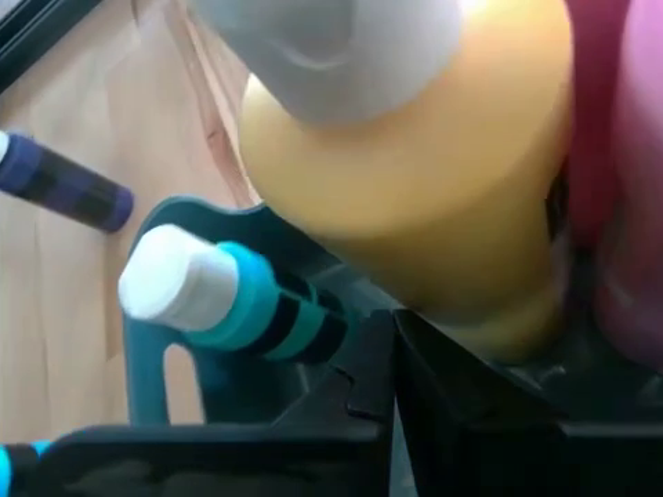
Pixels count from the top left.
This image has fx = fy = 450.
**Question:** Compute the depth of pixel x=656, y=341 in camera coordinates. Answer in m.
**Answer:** 0.103

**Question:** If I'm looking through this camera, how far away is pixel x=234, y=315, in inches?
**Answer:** 5.4

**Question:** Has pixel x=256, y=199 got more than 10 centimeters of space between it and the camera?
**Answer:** Yep

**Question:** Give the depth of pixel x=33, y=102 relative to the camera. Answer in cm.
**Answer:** 43.3

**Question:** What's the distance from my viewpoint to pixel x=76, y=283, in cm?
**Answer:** 31.1

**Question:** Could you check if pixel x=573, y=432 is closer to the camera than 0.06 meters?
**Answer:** Yep

